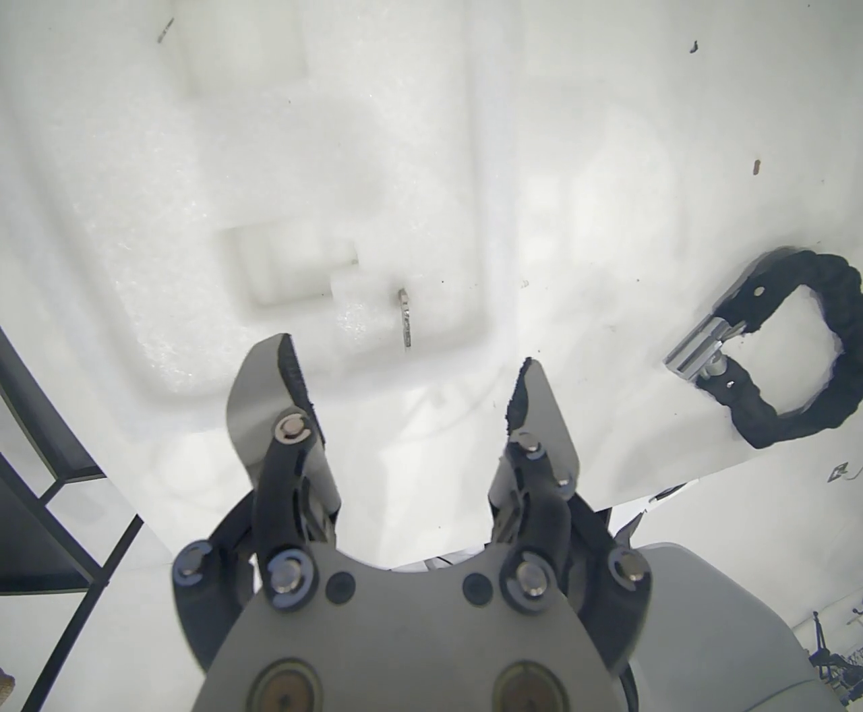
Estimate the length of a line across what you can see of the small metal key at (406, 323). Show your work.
True span ≈ 3.8 cm
Edges: (402, 288), (409, 348)
Span in pixels = √((409 - 402)² + (348 - 288)²) = 60 px
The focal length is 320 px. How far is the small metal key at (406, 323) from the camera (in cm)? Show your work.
Distance = focal length · true span / span in pixels = 320 · 3.8 / 60 = 20.3 cm
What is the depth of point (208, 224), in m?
0.14
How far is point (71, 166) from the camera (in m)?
0.11
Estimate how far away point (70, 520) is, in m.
1.01
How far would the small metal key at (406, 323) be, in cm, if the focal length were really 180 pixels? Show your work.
Distance = focal length · true span / span in pixels = 180 · 3.8 / 60 = 11.4 cm
